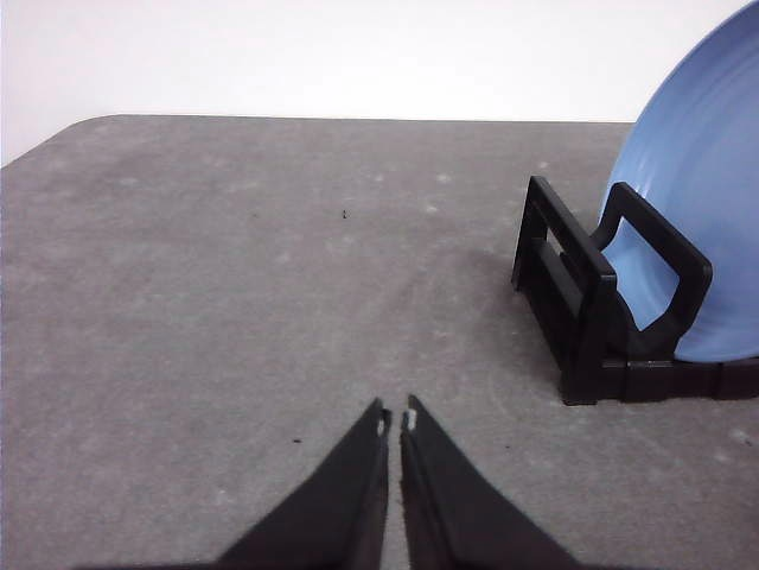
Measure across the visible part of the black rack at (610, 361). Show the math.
True size ≈ 12.3 cm
Edges: (630, 189), (638, 400)
Size in pixels = √((638 - 630)² + (400 - 189)²) = 211 px
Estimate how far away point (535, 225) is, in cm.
34.3
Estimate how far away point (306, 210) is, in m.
0.473
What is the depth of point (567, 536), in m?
0.221
